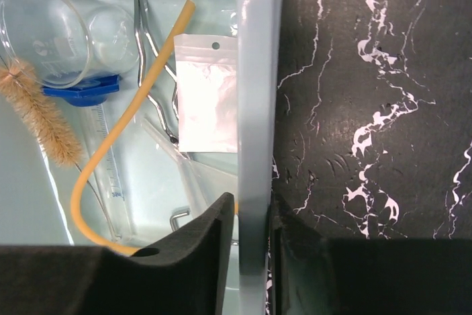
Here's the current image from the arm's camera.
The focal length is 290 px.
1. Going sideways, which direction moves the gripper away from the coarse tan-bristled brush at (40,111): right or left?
right
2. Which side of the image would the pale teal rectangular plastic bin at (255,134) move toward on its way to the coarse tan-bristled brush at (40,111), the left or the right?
left
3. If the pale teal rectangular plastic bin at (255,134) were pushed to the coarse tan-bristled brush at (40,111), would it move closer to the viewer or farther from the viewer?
farther
